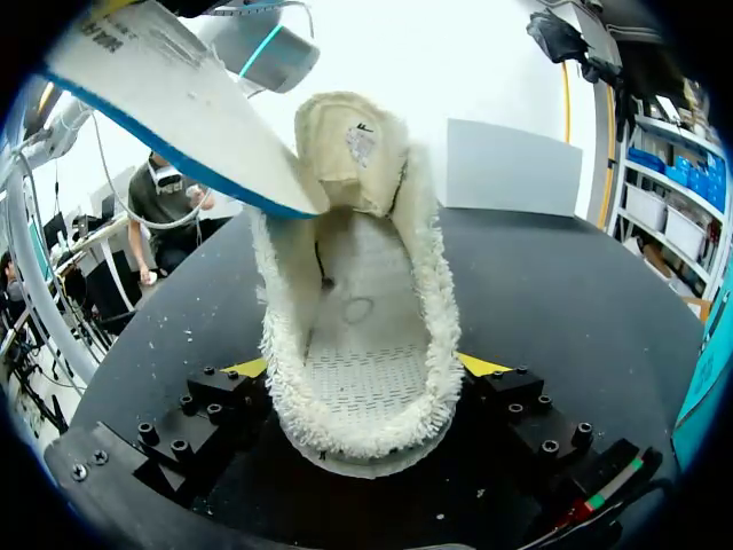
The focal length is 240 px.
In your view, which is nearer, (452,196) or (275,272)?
(275,272)

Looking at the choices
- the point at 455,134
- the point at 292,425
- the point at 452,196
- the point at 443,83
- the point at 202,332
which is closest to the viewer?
the point at 292,425

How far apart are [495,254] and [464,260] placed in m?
0.039

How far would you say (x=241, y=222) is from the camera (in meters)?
0.351

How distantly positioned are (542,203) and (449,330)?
40.6 centimetres

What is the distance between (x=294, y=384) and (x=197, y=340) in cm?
11.2

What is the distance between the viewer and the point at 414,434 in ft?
0.205

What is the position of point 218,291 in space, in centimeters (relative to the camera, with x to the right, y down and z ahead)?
(-13.1, 1.7, 18.2)

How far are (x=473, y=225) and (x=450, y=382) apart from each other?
0.857 ft

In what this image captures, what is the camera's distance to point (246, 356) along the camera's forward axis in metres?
0.122

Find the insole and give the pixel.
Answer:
(173,103)

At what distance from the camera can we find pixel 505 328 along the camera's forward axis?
13.4 cm

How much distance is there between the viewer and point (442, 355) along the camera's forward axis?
0.247 ft

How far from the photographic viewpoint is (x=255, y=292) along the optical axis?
0.177 metres

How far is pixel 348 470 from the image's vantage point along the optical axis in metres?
0.062

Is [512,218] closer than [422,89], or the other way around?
[512,218]

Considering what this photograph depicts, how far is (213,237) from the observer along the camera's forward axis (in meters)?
0.304

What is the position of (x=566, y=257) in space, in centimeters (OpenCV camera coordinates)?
(22.5, -1.7, 20.8)
